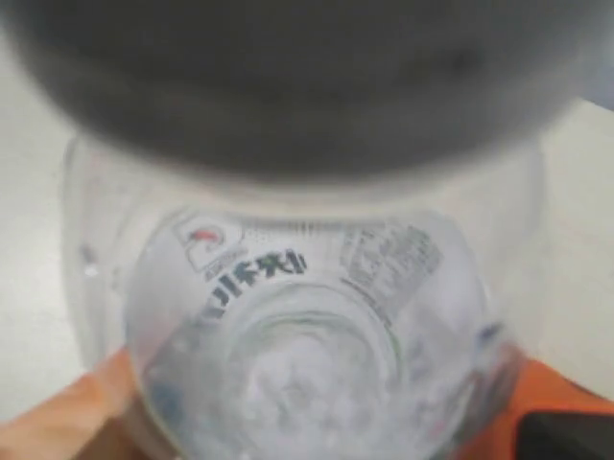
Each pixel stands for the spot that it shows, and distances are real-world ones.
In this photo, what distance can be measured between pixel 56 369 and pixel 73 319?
0.122 ft

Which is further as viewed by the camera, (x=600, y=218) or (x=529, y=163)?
(x=529, y=163)

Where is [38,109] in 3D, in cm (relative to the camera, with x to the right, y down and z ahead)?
(-28.5, -10.8, 50.9)

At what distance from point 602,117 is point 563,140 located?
0.060m

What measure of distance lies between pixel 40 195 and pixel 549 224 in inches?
17.43

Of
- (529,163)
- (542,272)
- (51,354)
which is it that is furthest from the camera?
(529,163)

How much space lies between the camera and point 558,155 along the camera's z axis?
0.450 meters

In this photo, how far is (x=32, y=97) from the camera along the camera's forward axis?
0.524m

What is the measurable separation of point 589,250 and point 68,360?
39.9 cm

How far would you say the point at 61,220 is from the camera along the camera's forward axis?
1.341ft

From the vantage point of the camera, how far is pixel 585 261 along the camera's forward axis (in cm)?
37.4

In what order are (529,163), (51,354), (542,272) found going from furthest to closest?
(529,163), (542,272), (51,354)

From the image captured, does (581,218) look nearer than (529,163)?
Yes

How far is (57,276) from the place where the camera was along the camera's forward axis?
14.64 inches

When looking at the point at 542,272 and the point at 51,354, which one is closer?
the point at 51,354

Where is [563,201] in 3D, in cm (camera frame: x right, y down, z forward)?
(22.3, -0.8, 41.4)

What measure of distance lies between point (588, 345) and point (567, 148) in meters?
0.207

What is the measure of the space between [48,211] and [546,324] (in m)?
0.411

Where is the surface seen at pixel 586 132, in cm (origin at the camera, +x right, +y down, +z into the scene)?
(27.6, -7.7, 47.0)

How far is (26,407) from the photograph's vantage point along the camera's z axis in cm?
30.7

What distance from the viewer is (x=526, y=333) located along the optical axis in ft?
1.104

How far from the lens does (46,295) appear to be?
1.185ft

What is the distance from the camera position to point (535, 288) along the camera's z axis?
35.9 cm
